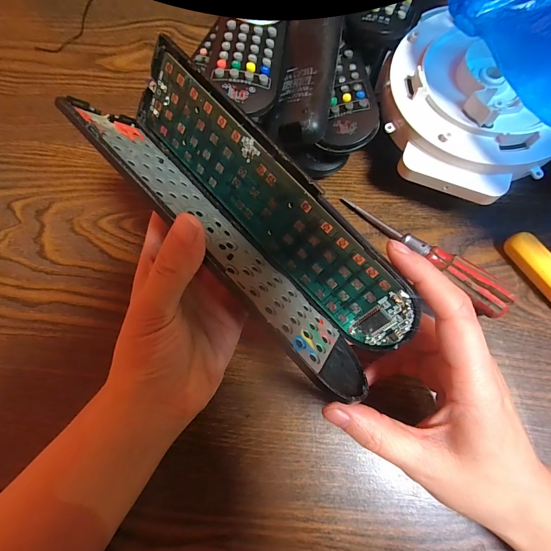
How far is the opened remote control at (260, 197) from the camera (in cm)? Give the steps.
Edges: (69, 97), (355, 401)
Actual size across the view ≈ 21.3 cm
Size in the image = √((355 - 69)² + (401 - 97)²) = 417 px
Focal length ≈ 310 px
Distance from the camera = focal length × actual size / size in the image = 310 × 21.3 / 417 = 15.8 cm
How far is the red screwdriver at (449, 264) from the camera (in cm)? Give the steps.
Edges: (344, 199), (491, 318)
Actual size across the view ≈ 14.4 cm
Size in the image = √((491 - 344)² + (318 - 199)²) = 189 px
Distance from the camera = focal length × actual size / size in the image = 310 × 14.4 / 189 = 23.6 cm
